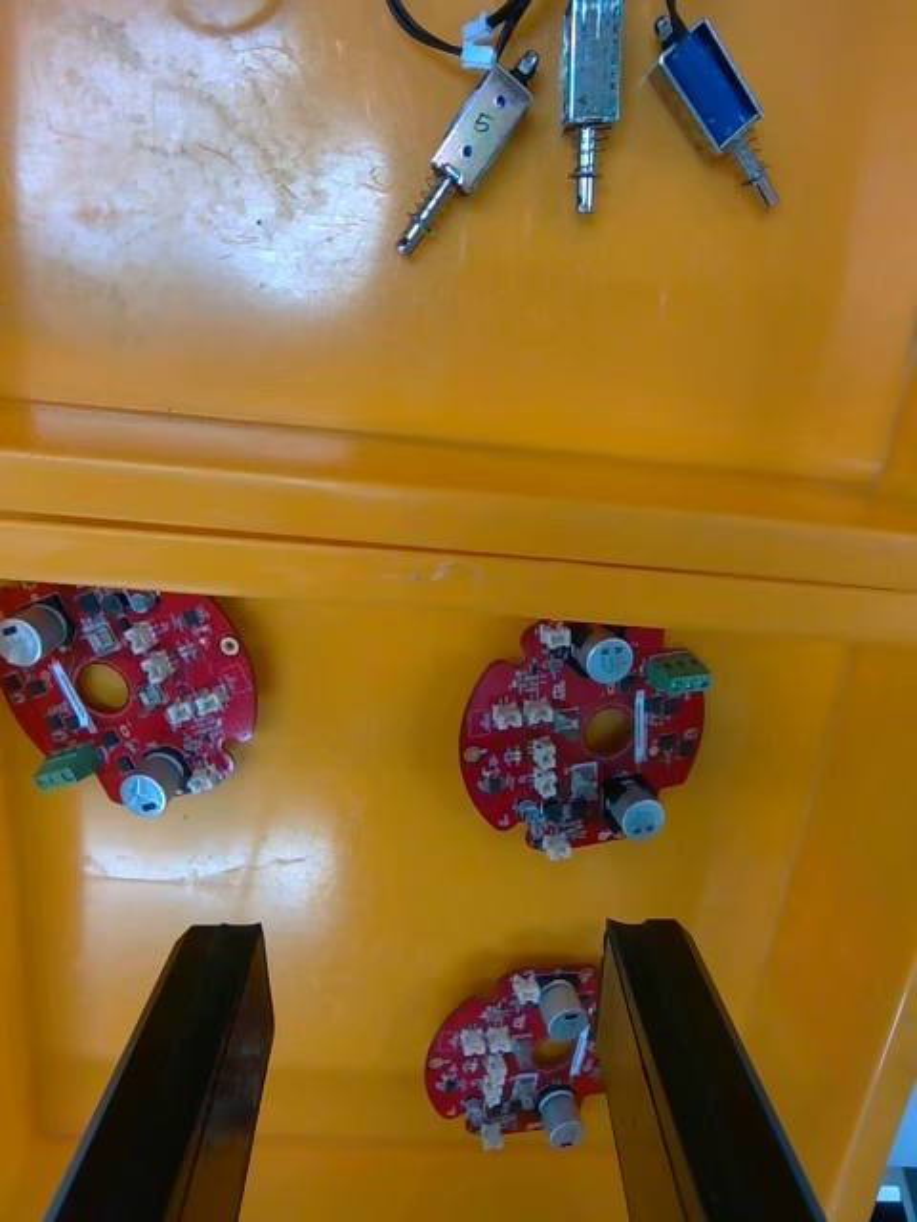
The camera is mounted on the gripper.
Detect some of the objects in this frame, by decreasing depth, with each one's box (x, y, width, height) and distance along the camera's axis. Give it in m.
- red circuit board: [426, 966, 176, 168]; 0.300 m
- red circuit board: [460, 621, 245, 231]; 0.252 m
- red circuit board: [0, 584, 256, 218]; 0.245 m
- blue solenoid: [653, 0, 126, 210]; 0.201 m

